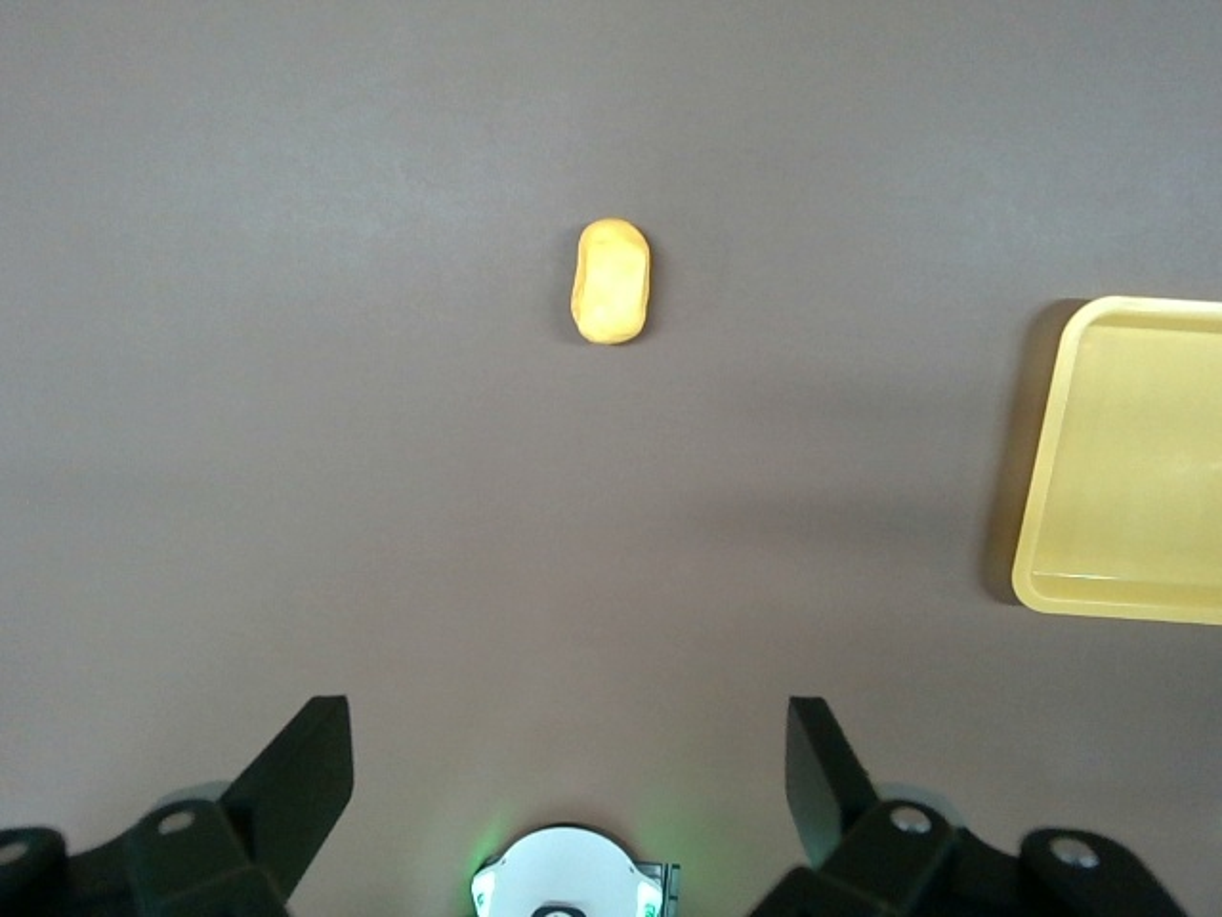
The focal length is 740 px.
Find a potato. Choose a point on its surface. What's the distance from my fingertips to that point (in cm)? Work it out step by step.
Where the fingertips would meet: pixel (570, 746), depth ≈ 16.4 cm
Potato: pixel (615, 283), depth ≈ 54.2 cm
Forward = object depth − fingertip depth = 54.2 − 16.4 = 37.8 cm
Right of the fingertips ≈ 1.0 cm
Down from the fingertips ≈ -19.6 cm
Straight-line distance = √(forward² + right² + down²) = √(37.8² + 1.0² + (-19.6)²) = 42.6 cm
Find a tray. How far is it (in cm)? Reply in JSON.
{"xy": [1039, 478], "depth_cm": 59.8}
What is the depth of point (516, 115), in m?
0.567
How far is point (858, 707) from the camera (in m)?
0.667
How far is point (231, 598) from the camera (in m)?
0.674
